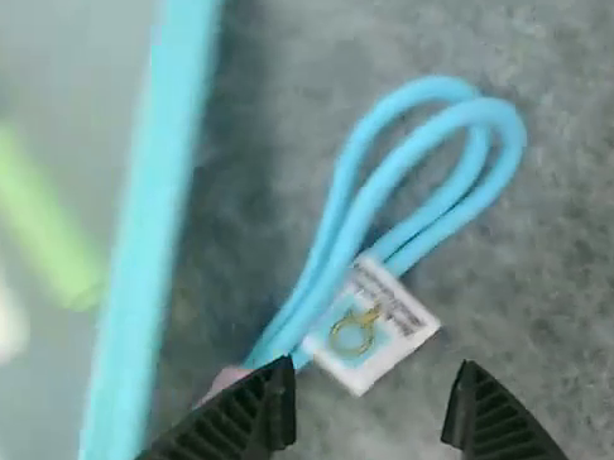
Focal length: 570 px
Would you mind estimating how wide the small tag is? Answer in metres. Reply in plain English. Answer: The real width of the small tag is roughly 0.031 m.
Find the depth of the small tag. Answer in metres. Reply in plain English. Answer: The camera's distance to the small tag comes out to 0.157 m.
